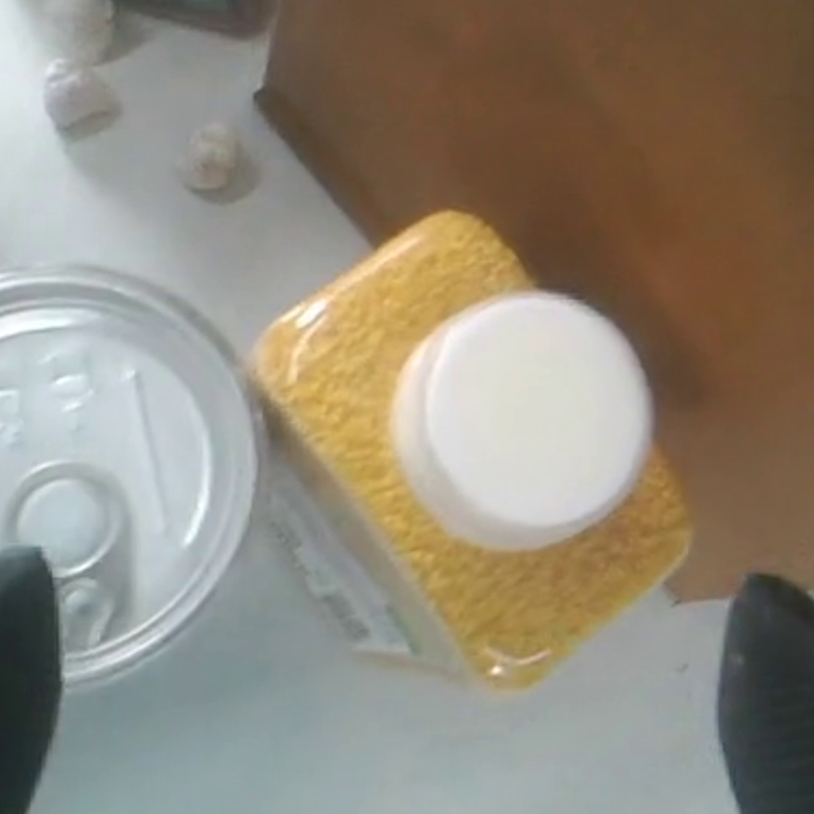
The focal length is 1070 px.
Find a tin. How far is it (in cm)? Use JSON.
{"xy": [44, 465], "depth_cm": 19.4}
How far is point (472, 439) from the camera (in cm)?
17.0
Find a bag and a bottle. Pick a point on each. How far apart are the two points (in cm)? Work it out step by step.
Bag: pixel (695, 140), depth ≈ 19.3 cm
Bottle: pixel (522, 422), depth ≈ 17.2 cm
Difference in the image plane ≈ 6.0 cm
Depth difference = 19.3 - 17.2 = 2.1 cm
Straight-line distance = sqrt(difference in the image plane^2 + depth difference^2) = sqrt(6.0^2 + 2.1^2) = 6.4 cm
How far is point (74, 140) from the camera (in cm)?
33.5
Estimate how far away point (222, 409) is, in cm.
20.0
